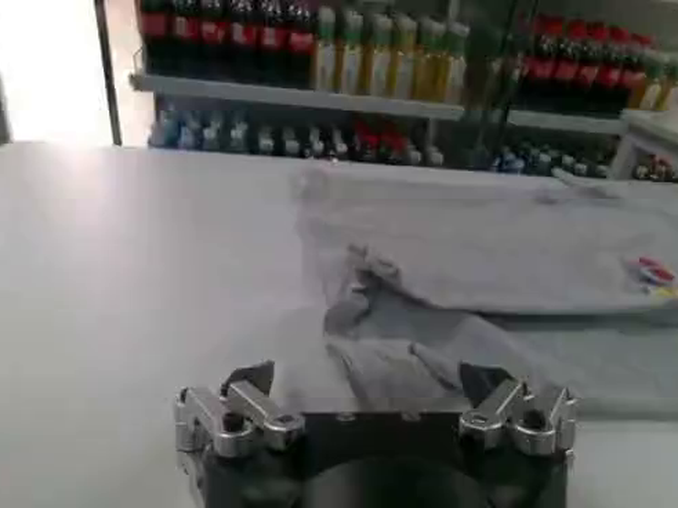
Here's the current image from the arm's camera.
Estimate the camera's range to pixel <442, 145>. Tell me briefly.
From the viewpoint of this photo, pixel <442, 145> is 147.1 centimetres away.
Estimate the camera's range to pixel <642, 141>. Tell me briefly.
From the viewpoint of this photo, pixel <642, 141> is 115.6 centimetres away.
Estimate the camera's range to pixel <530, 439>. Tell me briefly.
From the viewpoint of this photo, pixel <530, 439> is 13.1 centimetres away.
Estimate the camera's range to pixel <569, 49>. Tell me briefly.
From the viewpoint of this photo, pixel <569, 49> is 126.7 centimetres away.
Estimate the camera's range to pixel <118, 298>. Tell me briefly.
From the viewpoint of this photo, pixel <118, 298> is 28.7 centimetres away.
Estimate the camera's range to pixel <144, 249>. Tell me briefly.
From the viewpoint of this photo, pixel <144, 249> is 34.0 centimetres away.
